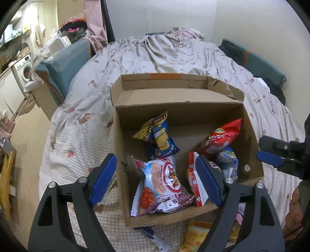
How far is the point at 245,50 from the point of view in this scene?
77.3 centimetres

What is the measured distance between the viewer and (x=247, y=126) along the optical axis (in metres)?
0.214

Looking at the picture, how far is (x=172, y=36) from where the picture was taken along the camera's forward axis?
100.7 cm

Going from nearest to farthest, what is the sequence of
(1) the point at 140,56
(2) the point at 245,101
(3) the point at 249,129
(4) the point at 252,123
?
(3) the point at 249,129, (4) the point at 252,123, (2) the point at 245,101, (1) the point at 140,56

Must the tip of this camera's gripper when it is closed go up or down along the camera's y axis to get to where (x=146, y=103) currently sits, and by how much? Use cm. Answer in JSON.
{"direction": "up", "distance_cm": 6.8}

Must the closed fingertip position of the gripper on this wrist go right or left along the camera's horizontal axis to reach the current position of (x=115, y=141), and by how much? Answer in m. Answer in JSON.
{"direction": "left", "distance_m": 0.055}

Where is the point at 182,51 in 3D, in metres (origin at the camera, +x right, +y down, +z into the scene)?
(0.228, -0.619, 0.862)

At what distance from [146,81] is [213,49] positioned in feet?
3.211

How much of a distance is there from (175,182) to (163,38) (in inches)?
46.34

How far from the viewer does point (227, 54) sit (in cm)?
89.9

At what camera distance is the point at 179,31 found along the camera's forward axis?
3.491 ft

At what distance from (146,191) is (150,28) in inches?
60.97

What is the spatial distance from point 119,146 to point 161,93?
0.492ft

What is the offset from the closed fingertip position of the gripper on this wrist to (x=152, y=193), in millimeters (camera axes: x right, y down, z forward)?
(-5, 71, 31)

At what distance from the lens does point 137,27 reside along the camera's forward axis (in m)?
1.038

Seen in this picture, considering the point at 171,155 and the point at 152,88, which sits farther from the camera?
the point at 152,88

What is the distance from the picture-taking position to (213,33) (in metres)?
1.195

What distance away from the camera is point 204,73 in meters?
0.535

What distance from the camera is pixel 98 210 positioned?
17.0 cm

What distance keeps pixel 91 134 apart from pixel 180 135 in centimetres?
23.5

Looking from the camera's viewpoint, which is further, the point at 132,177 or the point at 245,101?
the point at 245,101

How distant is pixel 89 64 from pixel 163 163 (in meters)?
0.574

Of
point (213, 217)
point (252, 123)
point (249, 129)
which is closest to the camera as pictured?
point (213, 217)

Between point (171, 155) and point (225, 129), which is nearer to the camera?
point (225, 129)

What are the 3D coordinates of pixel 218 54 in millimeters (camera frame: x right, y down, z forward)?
(551, -615, 820)

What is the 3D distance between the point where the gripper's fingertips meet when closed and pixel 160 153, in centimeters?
8.9

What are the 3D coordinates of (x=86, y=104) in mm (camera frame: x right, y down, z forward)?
(-239, -68, 357)
